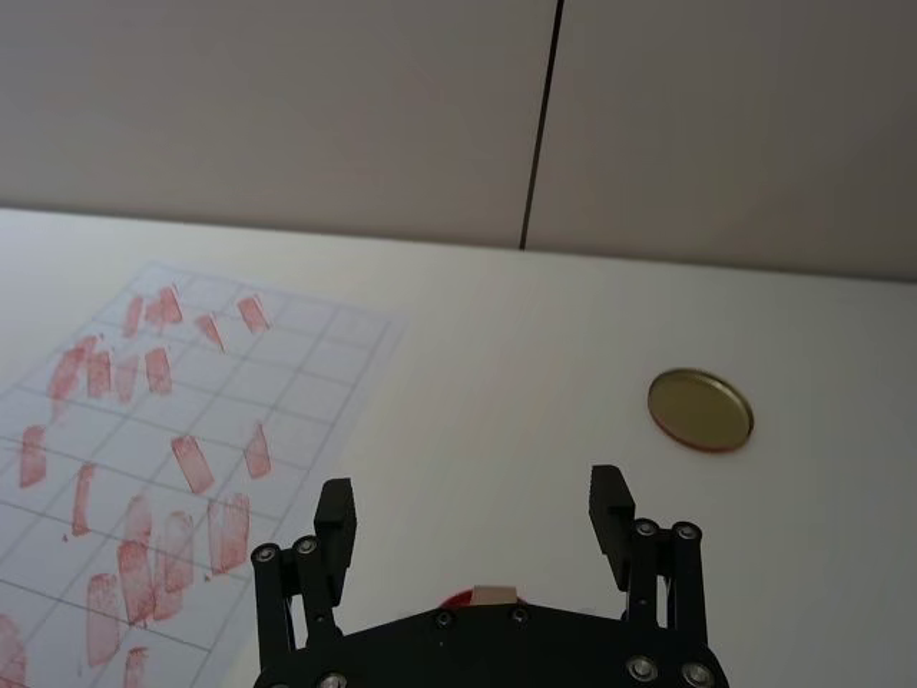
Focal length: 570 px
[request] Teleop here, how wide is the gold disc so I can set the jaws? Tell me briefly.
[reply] Close to 70 millimeters.
